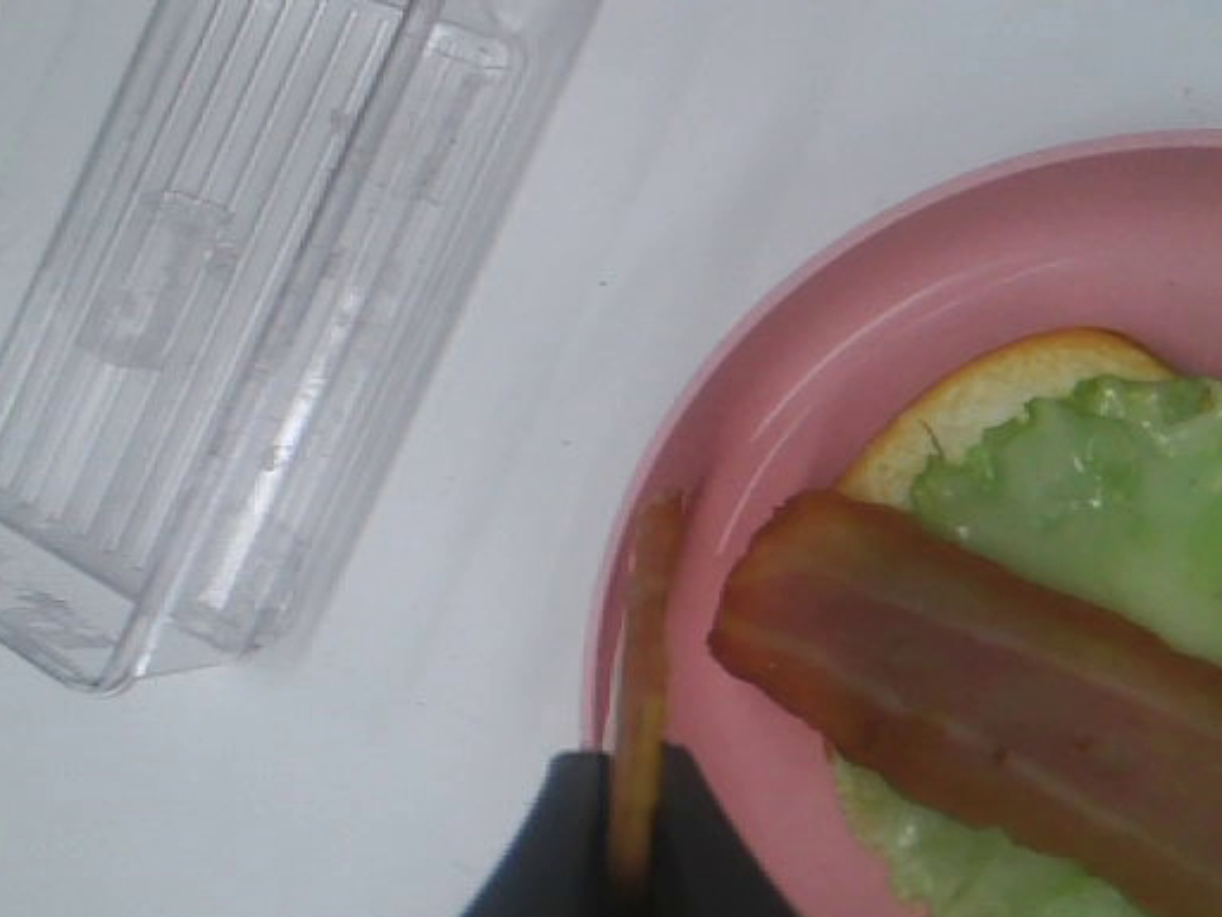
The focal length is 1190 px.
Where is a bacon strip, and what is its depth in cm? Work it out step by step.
Position in the image: (1006, 701)
Edges: (1033, 847), (1151, 634)
Size in pixels = √((1151 − 1033)² + (847 − 634)²) = 244 px
Physical size ≈ 4.2 cm
Distance from the camera = focal length × physical size / size in pixels = 1190 × 4.2 / 244 = 20.5 cm
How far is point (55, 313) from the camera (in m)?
0.34
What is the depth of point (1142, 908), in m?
0.20
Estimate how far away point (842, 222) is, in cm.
26.5
